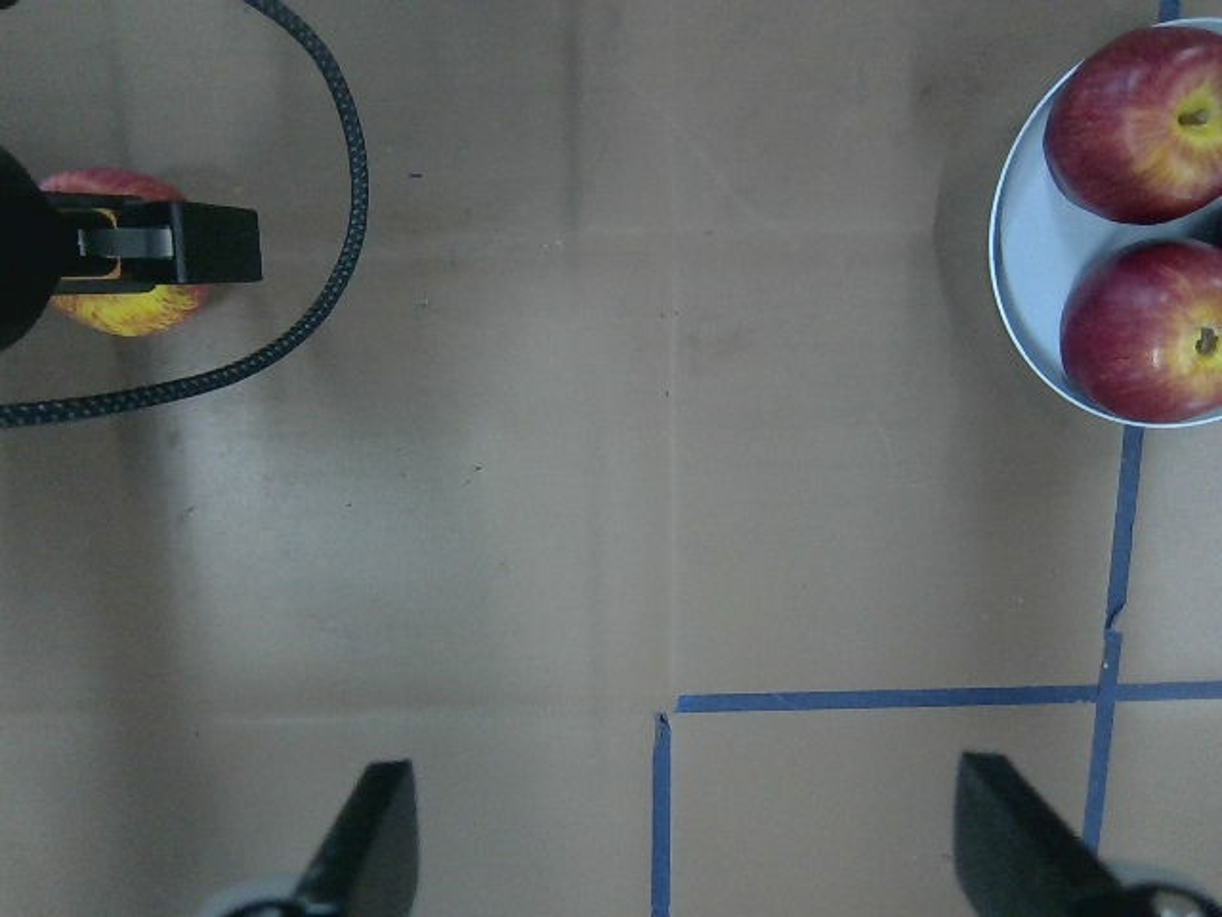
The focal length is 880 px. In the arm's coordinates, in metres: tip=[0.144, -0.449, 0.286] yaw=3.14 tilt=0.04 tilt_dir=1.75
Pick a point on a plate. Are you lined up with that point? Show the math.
Plate: at (1045, 239)
Spot straight below the gripper: (637, 501)
Offset right in the image ≈ 0.195 m
Offset up in the image ≈ 0.124 m
Image right, in the arm's axes = (cos(yaw), sin(yaw)) = (cos(3.14), sin(3.14)) = (-1.000, 0.002)
Image up, in the arm's axes = (-sin(yaw), cos(yaw)) = (-0.002, -1.000)
Move = offset right * image right + offset up * image up = 0.195 * (-1.000, 0.002) + 0.124 * (-0.002, -1.000) = (-0.195, -0.124) m
Goal = tip + move = (0.144, -0.449) + (-0.195, -0.124) = (-0.051, -0.573) m
Distance to move = sqrt((-0.195)^2 + (-0.124)^2) = 0.231 m
Lined up (within 0.02 m)? 0.231 >= 0.02, so no
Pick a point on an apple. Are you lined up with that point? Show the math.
Apple: at (1135, 119)
Spot straight below the gripper: (637, 501)
Offset right in the image ≈ 0.198 m
Offset up in the image ≈ 0.164 m
Image right, in the arm's axes = (cos(yaw), sin(yaw)) = (cos(3.14), sin(3.14)) = (-1.000, 0.002)
Image up, in the arm's axes = (-sin(yaw), cos(yaw)) = (-0.002, -1.000)
Move = offset right * image right + offset up * image up = 0.198 * (-1.000, 0.002) + 0.164 * (-0.002, -1.000) = (-0.198, -0.164) m
Goal = tip + move = (0.144, -0.449) + (-0.198, -0.164) = (-0.054, -0.613) m
Distance to move = sqrt((-0.198)^2 + (-0.164)^2) = 0.257 m
Lined up (within 0.02 m)? 0.257 >= 0.02, so no
